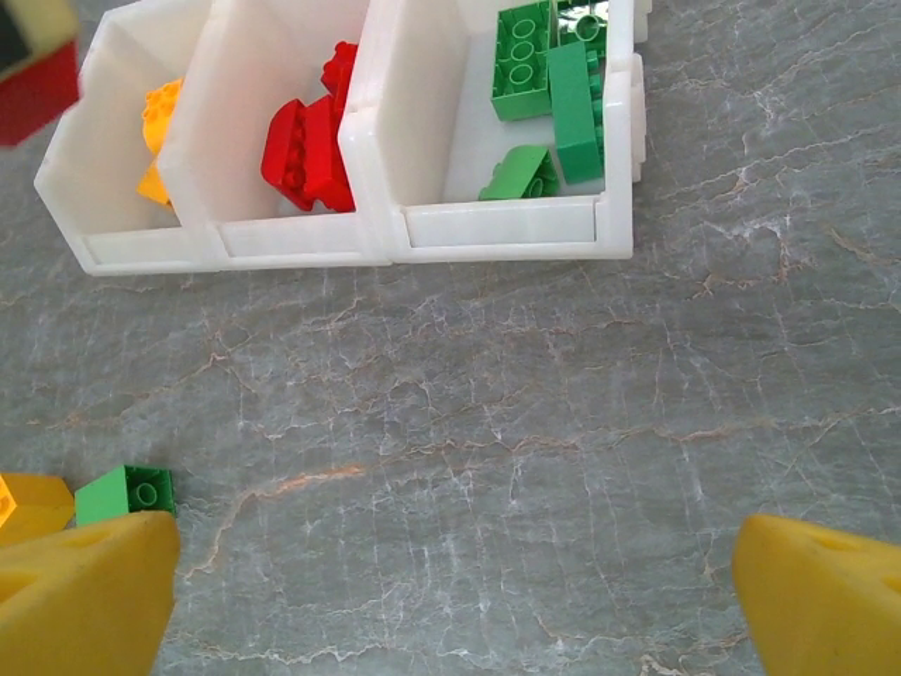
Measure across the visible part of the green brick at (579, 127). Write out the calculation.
True size ≈ 6.9 cm
Endpoints: (572, 44), (584, 180)
Size in pixels = √((584 − 572)² + (180 − 44)²) = 137 px
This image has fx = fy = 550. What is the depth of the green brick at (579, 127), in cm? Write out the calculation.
Distance from the camera = focal length × true size / size in pixels = 550 × 6.9 / 137 = 27.7 cm
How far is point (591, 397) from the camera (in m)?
0.25
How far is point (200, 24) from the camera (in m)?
0.37
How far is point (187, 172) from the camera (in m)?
0.30
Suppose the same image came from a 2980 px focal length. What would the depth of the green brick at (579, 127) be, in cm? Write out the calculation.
Distance from the camera = focal length × true size / size in pixels = 2980 × 6.9 / 137 = 150.1 cm
